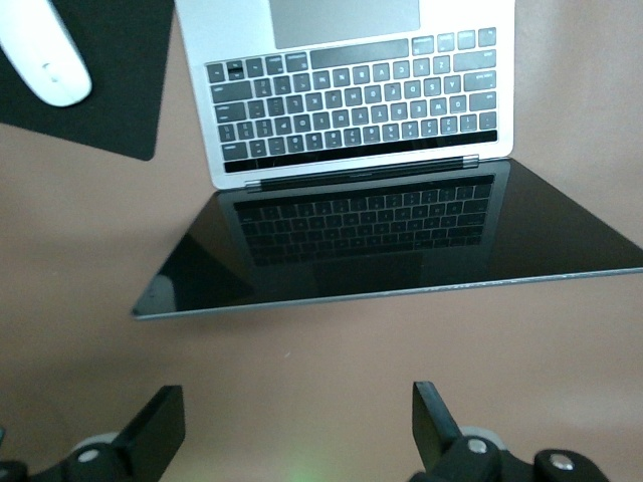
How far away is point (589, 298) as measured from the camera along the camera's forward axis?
0.430m

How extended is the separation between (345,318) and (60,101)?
36.3 centimetres

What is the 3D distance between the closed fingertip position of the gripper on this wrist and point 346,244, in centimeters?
12.7

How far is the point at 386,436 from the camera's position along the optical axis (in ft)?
1.600

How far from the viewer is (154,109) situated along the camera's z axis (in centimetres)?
38.6

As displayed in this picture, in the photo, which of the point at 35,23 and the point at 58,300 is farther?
the point at 58,300

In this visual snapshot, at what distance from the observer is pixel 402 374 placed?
1.516ft

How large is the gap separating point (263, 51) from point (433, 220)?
8.85 inches

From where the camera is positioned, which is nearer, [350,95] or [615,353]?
[350,95]

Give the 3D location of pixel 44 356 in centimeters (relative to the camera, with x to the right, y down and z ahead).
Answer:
(-34.0, 13.6, 46.9)

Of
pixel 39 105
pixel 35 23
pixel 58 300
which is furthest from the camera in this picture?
pixel 58 300

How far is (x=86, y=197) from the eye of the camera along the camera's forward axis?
412mm

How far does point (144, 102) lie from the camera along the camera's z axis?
384 millimetres

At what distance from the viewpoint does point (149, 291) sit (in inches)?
9.69

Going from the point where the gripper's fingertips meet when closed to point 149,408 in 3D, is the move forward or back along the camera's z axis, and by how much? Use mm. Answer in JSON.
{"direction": "back", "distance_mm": 34}

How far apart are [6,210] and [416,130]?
443 millimetres

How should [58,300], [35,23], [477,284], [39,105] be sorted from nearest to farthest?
1. [477,284]
2. [35,23]
3. [39,105]
4. [58,300]

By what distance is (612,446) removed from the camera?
1.584 ft

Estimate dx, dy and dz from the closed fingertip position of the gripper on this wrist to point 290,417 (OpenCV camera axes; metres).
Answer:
(-0.032, 0.152, 0.319)

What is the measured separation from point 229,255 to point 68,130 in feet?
0.840

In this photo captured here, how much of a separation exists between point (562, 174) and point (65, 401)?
25.01 inches

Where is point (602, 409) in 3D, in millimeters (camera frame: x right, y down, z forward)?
(337, 199, 468)

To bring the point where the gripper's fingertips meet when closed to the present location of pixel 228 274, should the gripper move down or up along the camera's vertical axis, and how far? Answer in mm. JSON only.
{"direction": "up", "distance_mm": 43}

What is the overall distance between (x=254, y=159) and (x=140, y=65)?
0.140 metres

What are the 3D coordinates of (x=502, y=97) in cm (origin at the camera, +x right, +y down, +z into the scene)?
(17.0, -14.1, 36.8)

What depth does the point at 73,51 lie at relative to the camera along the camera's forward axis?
0.356 metres
